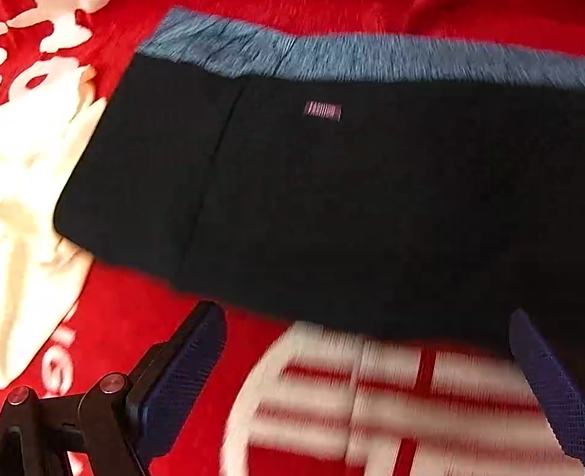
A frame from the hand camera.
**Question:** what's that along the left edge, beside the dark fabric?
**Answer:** It's a pale cream or yellowish area that looks like cloth.

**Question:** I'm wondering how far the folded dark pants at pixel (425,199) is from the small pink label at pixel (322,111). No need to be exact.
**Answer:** Roughly 3 inches

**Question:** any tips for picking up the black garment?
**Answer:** Pinch a fabric edge, lift slowly.

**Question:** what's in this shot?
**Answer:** A gripper is over a dark garment with a blue-grey band, laid on a red and cream patterned fabric.

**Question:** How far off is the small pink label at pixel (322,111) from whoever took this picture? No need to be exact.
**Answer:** Roughly 9 inches

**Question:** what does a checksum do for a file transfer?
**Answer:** It lets you check that the data arrived without being corrupted.

